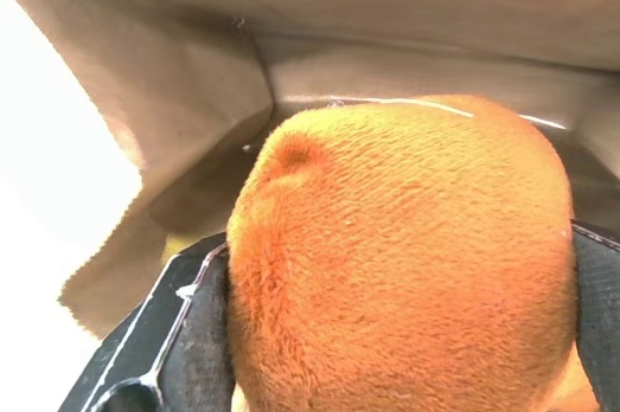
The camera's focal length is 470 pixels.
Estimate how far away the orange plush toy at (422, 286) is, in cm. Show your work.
Physical size: about 6.2 cm
Endpoints: (229, 306), (573, 272)
Size in pixels = sqrt((573 - 229)^2 + (306 - 272)^2) = 346 px
Depth = focal length * physical size / size in pixels = 470 * 6.2 / 346 = 8.4 cm
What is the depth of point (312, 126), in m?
0.083
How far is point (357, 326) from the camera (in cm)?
7.6
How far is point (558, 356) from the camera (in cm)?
8.4
